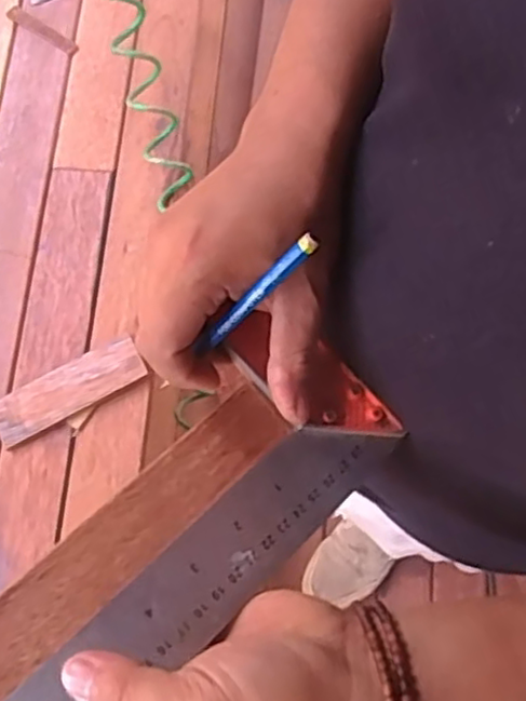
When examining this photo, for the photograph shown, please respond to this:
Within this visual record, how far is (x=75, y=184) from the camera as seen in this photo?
101.0 cm

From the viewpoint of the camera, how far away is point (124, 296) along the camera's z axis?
97.2cm

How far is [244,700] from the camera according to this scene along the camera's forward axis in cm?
26.3

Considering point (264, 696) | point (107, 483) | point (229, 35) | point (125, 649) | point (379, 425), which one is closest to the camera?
point (264, 696)

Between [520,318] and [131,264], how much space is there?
803 millimetres

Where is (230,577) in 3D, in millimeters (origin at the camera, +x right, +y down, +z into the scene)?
(-14, 96, 319)

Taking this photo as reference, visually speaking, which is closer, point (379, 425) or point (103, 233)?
point (379, 425)

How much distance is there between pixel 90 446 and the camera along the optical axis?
92.4 centimetres

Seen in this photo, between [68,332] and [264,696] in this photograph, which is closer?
[264,696]

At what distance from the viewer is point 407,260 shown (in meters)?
0.294

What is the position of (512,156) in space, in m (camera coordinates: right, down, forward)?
(0.078, -0.061, 0.225)

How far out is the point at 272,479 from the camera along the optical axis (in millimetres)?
338

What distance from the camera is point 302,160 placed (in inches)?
12.72

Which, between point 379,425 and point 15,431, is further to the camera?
point 15,431

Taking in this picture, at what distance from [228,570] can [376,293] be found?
13.6 centimetres

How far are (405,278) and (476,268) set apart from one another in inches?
1.93

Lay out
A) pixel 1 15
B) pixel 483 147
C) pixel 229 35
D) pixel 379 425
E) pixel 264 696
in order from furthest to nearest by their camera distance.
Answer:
1. pixel 229 35
2. pixel 1 15
3. pixel 379 425
4. pixel 264 696
5. pixel 483 147

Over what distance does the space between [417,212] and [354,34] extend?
0.113 m

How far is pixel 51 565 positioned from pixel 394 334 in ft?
0.566

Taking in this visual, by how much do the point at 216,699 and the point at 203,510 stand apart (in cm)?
8.2

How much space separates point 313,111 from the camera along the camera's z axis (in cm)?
32.9

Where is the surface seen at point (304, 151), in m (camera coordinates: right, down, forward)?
(0.019, -0.091, 0.324)

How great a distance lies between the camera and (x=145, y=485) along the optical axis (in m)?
0.325
